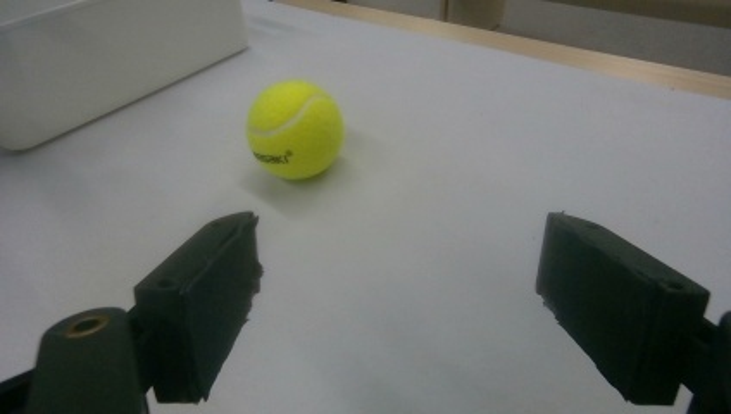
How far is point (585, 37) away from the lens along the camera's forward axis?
192.8 centimetres

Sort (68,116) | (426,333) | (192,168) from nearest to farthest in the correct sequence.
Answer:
(426,333) → (192,168) → (68,116)

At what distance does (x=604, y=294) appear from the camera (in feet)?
0.249

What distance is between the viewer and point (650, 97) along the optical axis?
317 millimetres

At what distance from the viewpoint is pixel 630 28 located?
1.841 m

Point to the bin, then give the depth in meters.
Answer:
[104,59], 0.337 meters

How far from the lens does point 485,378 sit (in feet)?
0.556

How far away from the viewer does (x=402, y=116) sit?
0.325 m

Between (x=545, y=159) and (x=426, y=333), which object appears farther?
(x=545, y=159)

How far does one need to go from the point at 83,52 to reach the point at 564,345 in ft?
1.378

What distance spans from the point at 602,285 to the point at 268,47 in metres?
0.461

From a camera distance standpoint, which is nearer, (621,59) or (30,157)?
(30,157)

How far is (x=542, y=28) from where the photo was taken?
2.023 metres

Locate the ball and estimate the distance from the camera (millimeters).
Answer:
[295, 130], 230 millimeters

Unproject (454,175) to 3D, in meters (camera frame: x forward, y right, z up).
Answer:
(0.267, 0.064, 0.023)

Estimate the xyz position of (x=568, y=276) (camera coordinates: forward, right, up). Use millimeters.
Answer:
(87, 47, -16)

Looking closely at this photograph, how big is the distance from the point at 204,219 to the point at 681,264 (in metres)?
0.287

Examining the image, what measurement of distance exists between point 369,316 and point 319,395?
0.147 ft

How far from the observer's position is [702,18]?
1.315 m
